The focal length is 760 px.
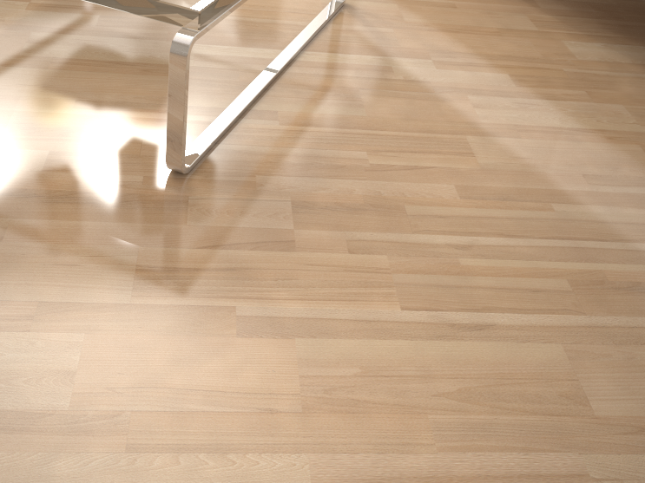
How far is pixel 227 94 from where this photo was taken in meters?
1.28

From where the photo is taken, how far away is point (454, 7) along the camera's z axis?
1.72 m

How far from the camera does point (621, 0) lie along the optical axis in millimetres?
1902

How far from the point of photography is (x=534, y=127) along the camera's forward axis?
1324mm

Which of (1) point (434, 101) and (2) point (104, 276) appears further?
(1) point (434, 101)

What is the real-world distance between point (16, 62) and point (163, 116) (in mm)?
304

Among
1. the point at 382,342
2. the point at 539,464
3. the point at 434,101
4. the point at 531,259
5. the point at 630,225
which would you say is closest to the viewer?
the point at 539,464

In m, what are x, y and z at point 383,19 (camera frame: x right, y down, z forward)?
(0.13, -0.48, 1.61)

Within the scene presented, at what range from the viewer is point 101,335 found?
848 mm

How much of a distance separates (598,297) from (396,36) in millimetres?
760

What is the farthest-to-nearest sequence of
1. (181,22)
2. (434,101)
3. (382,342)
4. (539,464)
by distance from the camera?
1. (434,101)
2. (181,22)
3. (382,342)
4. (539,464)

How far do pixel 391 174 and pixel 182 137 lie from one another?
325 mm

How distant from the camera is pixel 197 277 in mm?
934

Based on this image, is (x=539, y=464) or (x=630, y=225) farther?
(x=630, y=225)

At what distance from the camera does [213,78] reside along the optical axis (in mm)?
1314

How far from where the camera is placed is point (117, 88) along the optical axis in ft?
4.08

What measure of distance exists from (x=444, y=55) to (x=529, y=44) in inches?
9.0

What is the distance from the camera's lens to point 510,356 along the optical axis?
2.98ft

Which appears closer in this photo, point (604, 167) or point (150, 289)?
point (150, 289)

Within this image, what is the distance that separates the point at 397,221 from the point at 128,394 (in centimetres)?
44

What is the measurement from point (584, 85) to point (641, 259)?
0.53m

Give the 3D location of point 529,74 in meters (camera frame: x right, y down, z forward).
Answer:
(0.41, -0.33, 1.49)

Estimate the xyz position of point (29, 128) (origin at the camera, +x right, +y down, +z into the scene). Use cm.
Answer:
(-44, -17, 112)
